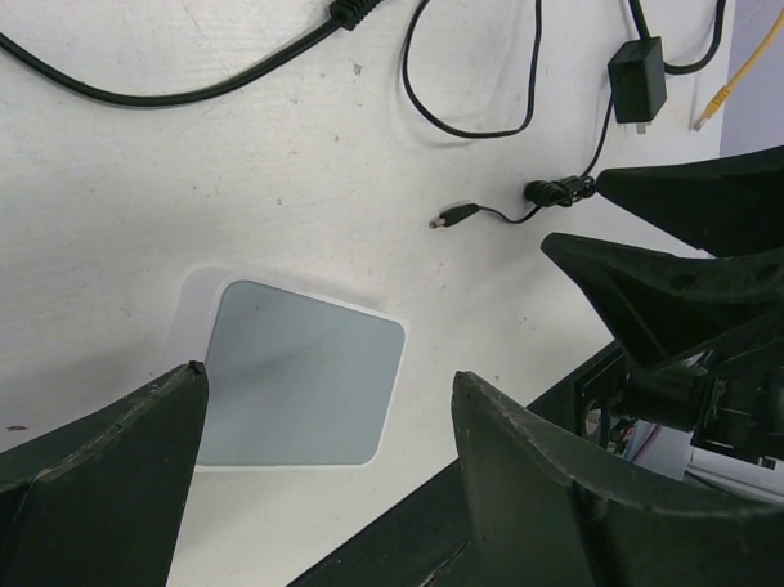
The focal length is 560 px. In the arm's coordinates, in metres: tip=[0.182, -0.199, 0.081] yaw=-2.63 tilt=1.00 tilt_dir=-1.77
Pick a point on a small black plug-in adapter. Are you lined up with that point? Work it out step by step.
Small black plug-in adapter: at (635, 67)
Where the gripper would land, going straight down: (219, 344)
Offset right in the image: about 0.334 m
Offset up in the image: about 0.142 m
Image right, in the arm's axes = (cos(yaw), sin(yaw)) = (cos(-2.63), sin(-2.63)) = (-0.872, -0.490)
Image up, in the arm's axes = (-sin(yaw), cos(yaw)) = (0.490, -0.872)
Move = offset right * image right + offset up * image up = 0.334 * (-0.872, -0.490) + 0.142 * (0.490, -0.872) = (-0.222, -0.287) m
Target = tip + move = (0.182, -0.199) + (-0.222, -0.287) = (-0.040, -0.486) m
Distance to move = sqrt((-0.222)^2 + (-0.287)^2) = 0.363 m
Lined up (within 0.02 m)? 0.363 >= 0.02, so no
